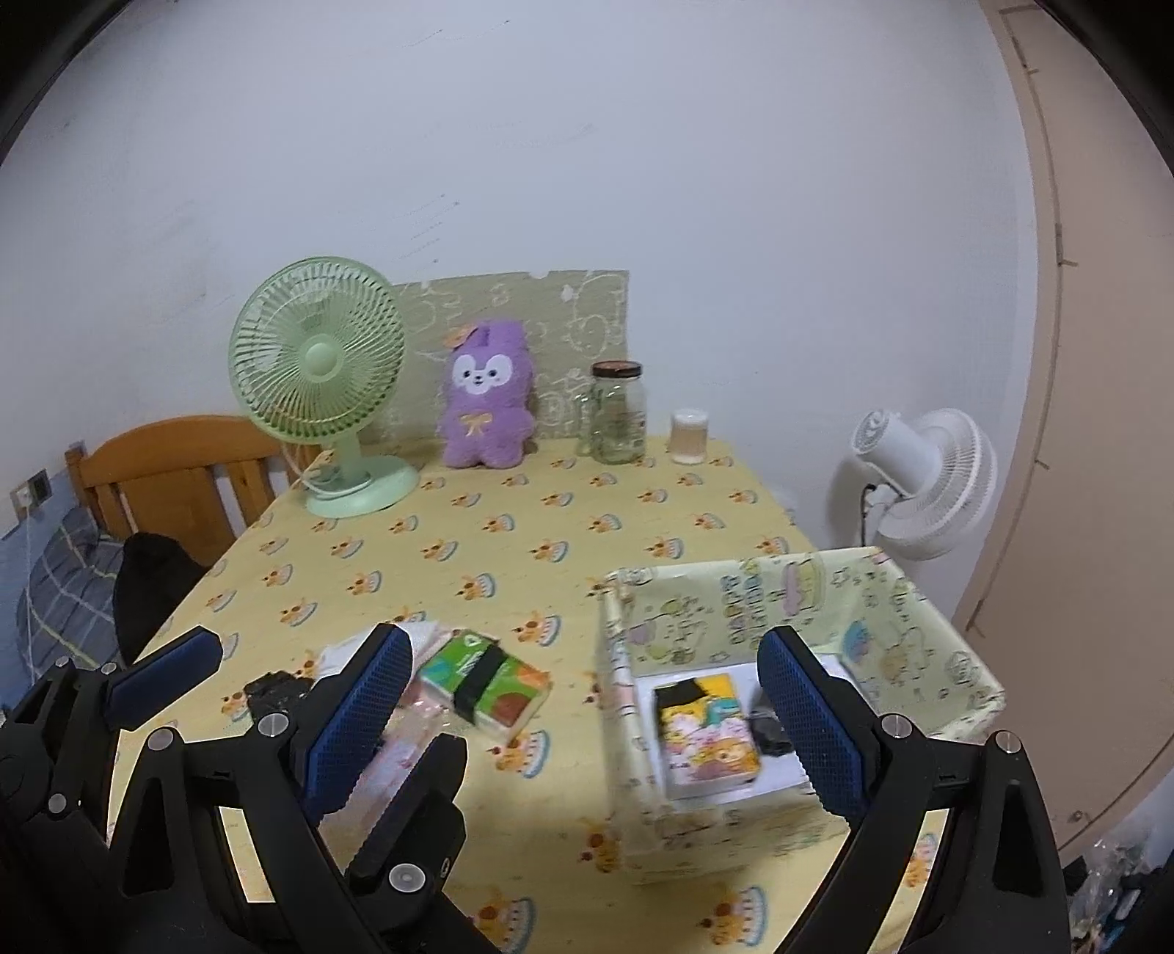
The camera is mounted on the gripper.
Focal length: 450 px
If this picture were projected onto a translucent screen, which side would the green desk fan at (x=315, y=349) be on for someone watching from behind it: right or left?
right
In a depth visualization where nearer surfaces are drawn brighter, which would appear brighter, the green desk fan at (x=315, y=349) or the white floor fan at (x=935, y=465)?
the green desk fan
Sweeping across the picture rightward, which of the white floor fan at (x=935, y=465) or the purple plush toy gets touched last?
the white floor fan
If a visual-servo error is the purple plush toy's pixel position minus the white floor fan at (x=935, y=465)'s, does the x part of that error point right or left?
left
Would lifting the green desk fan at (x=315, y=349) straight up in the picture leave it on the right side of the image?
no
